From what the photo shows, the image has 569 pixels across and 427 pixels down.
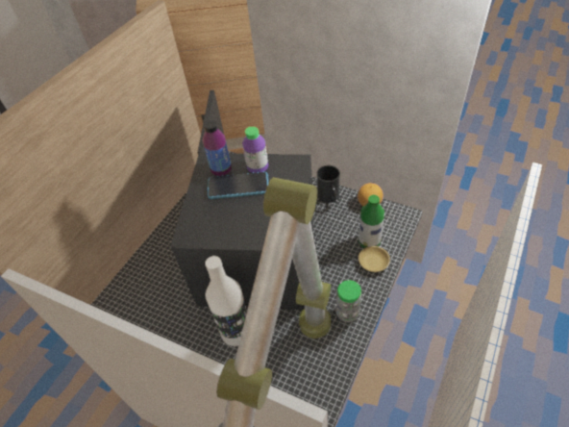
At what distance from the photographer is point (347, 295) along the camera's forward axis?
3.606 ft

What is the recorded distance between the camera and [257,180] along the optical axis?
115.3cm

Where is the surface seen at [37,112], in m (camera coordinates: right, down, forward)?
(-0.528, -0.216, 1.073)

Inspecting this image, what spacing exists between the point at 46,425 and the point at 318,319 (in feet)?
3.969

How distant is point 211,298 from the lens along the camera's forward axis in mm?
1015

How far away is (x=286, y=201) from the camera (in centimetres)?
68.6

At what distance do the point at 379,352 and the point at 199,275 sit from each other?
95.5 centimetres

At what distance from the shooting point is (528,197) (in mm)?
1045

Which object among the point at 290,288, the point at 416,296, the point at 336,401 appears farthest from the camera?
the point at 416,296

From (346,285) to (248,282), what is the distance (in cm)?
23.3

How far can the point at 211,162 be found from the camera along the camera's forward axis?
3.785ft

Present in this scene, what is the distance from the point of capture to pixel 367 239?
1.283 metres

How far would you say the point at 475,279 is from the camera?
196.4 centimetres

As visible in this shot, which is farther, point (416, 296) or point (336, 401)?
point (416, 296)

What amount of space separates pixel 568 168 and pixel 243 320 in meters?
2.052

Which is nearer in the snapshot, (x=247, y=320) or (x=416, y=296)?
(x=247, y=320)

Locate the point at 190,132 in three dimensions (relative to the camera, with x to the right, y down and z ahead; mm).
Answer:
(-306, -265, 1600)
